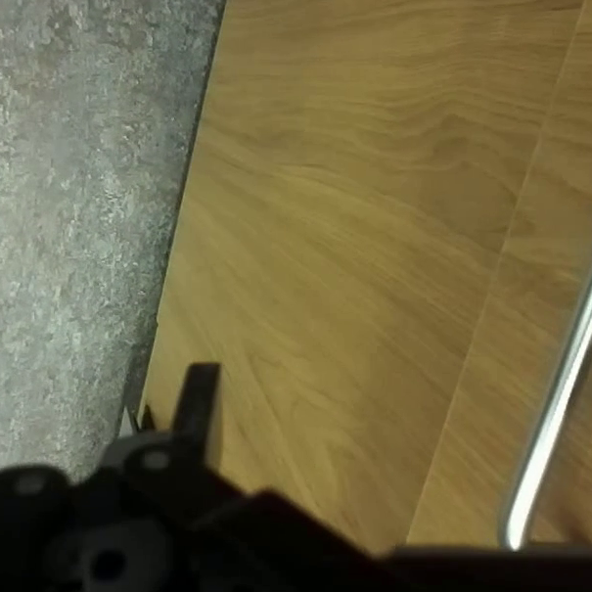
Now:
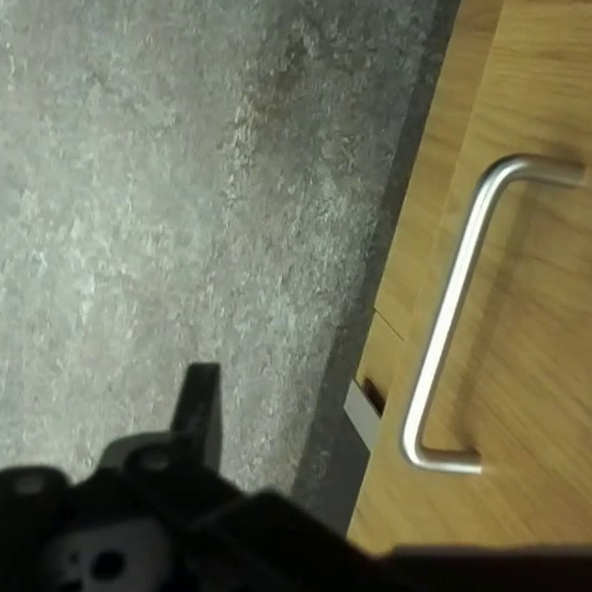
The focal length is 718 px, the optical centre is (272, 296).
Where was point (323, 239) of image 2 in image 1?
[108, 243]
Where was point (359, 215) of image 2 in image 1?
[151, 217]
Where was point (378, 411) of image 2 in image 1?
hidden
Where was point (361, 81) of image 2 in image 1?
[143, 61]
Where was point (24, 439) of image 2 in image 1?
out of view
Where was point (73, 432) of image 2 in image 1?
out of view
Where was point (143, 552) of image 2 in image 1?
on the gripper
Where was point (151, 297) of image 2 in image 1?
out of view
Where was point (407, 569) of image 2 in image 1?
on the gripper
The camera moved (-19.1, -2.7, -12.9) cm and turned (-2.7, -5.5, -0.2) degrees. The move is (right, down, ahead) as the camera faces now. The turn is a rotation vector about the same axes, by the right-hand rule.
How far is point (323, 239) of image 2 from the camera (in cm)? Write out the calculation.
Same point in image 1: (108, 243)
Lens distortion: small
Corrected for the turn = (108, 243) rotated by (2.7, 5.5, 0.2) degrees = (179, 210)
Shift in x = 179 - 323 = -144 px
Pixels from centre = 179 - 272 = -93 px
Depth = (focal length * move right - pixels from centre * move ahead) / shift = (718 * (-19.1) - (-93) * (-12.9)) / (-144) = (-13713.8 - 1199.7) / (-144) = -14913.5 / (-144) = 103.6 cm
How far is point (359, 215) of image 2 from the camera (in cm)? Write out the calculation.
Same point in image 1: (151, 217)
Lens distortion: small
Corrected for the turn = (151, 217) rotated by (2.7, 5.5, 0.2) degrees = (221, 183)
Shift in x = 221 - 359 = -138 px
Pixels from centre = 221 - 272 = -51 px
Depth = (focal length * move right - pixels from centre * move ahead) / shift = (718 * (-19.1) - (-51) * (-12.9)) / (-138) = (-13713.8 - 657.9) / (-138) = -14371.7 / (-138) = 104.1 cm
